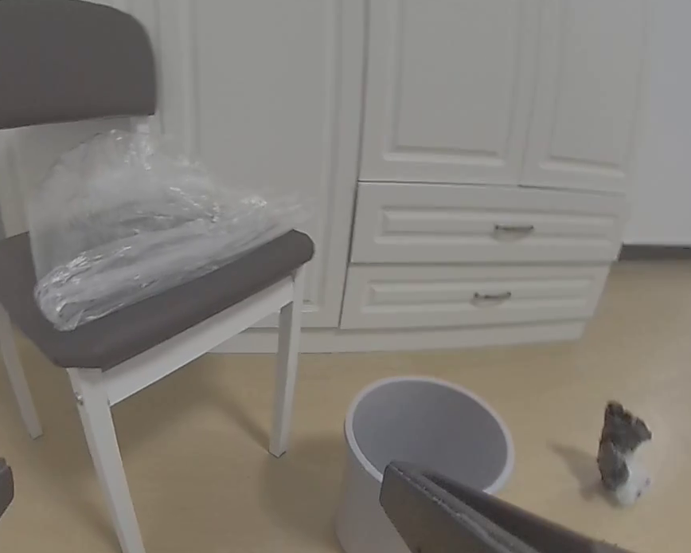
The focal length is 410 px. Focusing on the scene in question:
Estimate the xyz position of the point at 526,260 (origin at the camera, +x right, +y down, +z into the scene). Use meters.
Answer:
(0.461, -0.036, 1.071)

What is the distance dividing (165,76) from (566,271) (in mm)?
1095

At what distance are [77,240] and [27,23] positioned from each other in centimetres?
39.4

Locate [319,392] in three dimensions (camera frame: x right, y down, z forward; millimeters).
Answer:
(-51, 261, 935)

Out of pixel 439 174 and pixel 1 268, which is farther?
pixel 439 174

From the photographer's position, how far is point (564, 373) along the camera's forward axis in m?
1.118

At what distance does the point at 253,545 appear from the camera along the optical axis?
579 millimetres

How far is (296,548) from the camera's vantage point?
59.2 cm

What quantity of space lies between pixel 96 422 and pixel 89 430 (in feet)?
0.046

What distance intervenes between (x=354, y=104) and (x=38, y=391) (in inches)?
36.96

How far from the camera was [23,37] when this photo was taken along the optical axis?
1.362 ft

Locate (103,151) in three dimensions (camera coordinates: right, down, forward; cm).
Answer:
(-30.4, -16.7, 45.7)

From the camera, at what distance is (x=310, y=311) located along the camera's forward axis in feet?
3.266

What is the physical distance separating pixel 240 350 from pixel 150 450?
14.56 inches

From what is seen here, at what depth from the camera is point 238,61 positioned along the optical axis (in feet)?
2.322

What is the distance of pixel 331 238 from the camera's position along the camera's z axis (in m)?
0.922

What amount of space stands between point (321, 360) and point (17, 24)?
952 millimetres

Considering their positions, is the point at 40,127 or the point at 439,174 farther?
the point at 439,174

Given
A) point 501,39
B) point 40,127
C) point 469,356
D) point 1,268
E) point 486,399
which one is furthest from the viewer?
point 469,356

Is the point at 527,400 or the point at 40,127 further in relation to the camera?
the point at 527,400

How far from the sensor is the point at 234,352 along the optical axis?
101.5cm

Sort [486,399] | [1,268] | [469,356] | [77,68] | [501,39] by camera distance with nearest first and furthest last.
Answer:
1. [1,268]
2. [77,68]
3. [501,39]
4. [486,399]
5. [469,356]

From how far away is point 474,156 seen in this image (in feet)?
3.025
